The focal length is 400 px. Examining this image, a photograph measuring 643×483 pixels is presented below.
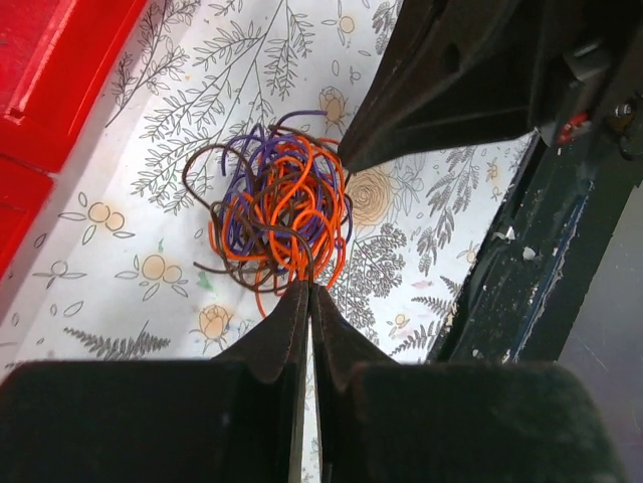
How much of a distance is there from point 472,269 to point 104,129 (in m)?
0.26

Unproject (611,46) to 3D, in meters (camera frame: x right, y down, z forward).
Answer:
(0.085, -0.056, 0.111)

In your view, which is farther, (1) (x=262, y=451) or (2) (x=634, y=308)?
(2) (x=634, y=308)

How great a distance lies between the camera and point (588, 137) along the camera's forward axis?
0.33m

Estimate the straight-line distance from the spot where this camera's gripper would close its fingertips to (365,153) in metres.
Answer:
0.07

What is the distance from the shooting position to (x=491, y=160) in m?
0.28

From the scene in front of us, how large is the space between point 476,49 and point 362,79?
136 millimetres

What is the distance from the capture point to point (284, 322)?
4.01 inches

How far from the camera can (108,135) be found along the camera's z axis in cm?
18.5

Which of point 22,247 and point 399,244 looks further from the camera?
point 399,244

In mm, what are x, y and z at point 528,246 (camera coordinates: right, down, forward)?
(175, 1, 318)

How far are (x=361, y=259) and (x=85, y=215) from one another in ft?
0.51

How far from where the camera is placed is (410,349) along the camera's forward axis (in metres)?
0.28

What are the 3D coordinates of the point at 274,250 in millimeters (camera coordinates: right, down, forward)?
(-18, 2, 188)

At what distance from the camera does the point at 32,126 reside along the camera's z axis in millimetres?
136

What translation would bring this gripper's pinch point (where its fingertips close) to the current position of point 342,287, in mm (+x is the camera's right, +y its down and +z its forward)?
(19, 8, 98)

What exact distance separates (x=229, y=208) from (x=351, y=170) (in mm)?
63

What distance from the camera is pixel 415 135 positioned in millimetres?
170

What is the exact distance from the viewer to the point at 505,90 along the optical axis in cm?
14.4

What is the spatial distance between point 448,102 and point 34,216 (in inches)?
6.54

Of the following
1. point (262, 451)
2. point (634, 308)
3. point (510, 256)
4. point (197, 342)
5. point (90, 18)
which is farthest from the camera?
point (634, 308)

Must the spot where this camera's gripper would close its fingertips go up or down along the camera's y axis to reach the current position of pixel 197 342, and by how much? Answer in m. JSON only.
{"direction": "down", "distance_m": 0.035}

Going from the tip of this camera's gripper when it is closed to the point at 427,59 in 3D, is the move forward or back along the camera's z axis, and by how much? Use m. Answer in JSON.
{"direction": "back", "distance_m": 0.022}

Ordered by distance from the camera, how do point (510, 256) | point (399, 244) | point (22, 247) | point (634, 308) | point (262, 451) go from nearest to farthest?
1. point (262, 451)
2. point (22, 247)
3. point (399, 244)
4. point (510, 256)
5. point (634, 308)

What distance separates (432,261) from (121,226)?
196mm

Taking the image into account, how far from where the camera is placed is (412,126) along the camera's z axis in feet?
0.52

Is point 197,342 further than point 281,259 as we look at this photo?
Yes
